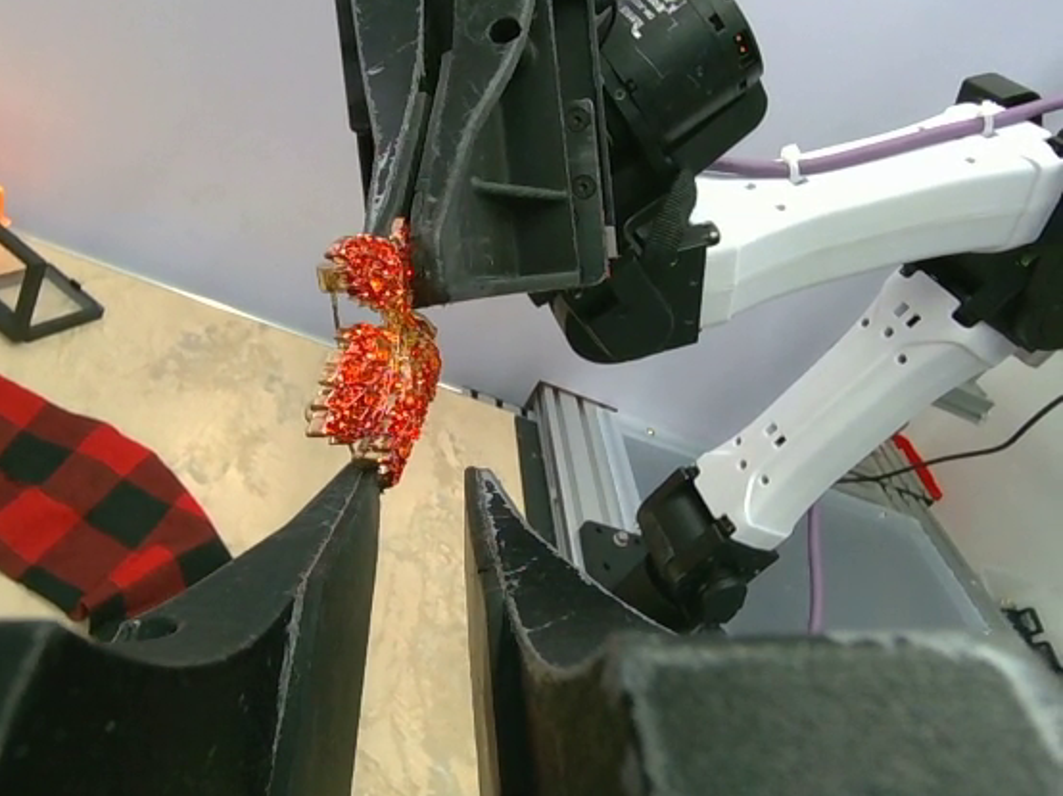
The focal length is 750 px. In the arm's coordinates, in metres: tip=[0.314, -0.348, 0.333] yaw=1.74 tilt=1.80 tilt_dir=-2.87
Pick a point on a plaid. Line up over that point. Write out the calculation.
Plaid: at (68, 503)
Going straight down, the gripper lands: below the picture
Offset right in the picture ≈ -0.129 m
Offset up in the picture ≈ 0.224 m
Picture right, in the arm's axes = (cos(yaw), sin(yaw)) = (cos(1.74), sin(1.74)) = (-0.168, 0.986)
Picture up, in the arm's axes = (-sin(yaw), cos(yaw)) = (-0.986, -0.168)
Move = offset right × picture right + offset up × picture up = -0.129 × (-0.168, 0.986) + 0.224 × (-0.986, -0.168) = (-0.199, -0.165) m
Goal = tip + move = (0.314, -0.348) + (-0.199, -0.165) = (0.115, -0.513) m
Distance to move = √((-0.199)² + (-0.165)²) = 0.259 m
Lined up before moving (within 0.02 m)? 0.259 ≥ 0.02, so no
